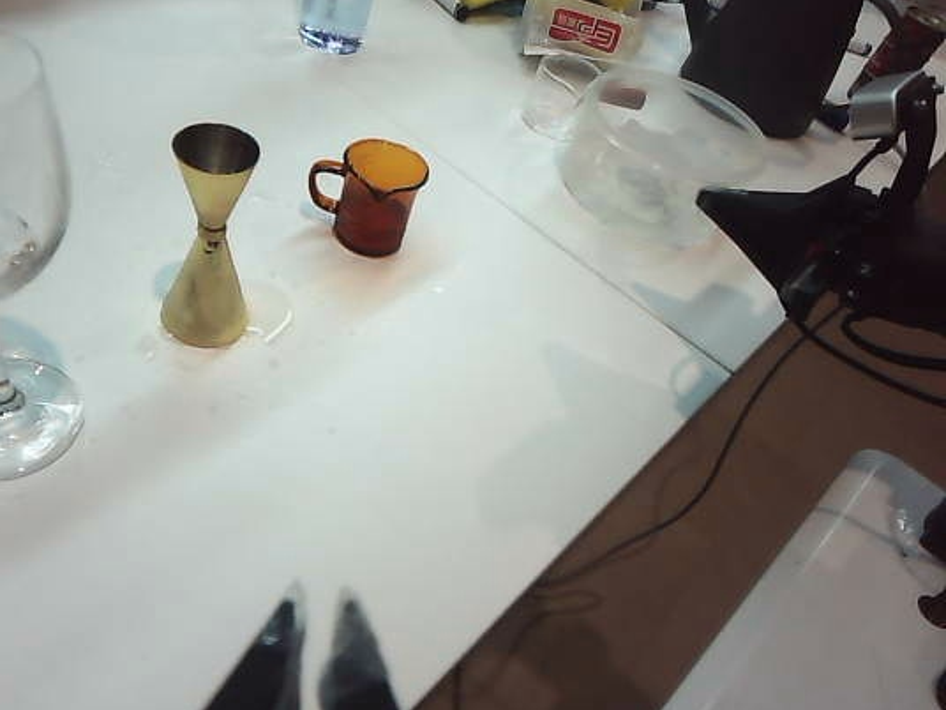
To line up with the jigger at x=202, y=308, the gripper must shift left.
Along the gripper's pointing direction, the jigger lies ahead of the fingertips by 0.335 m.
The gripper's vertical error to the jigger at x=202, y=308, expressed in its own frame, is 0.141 m down.
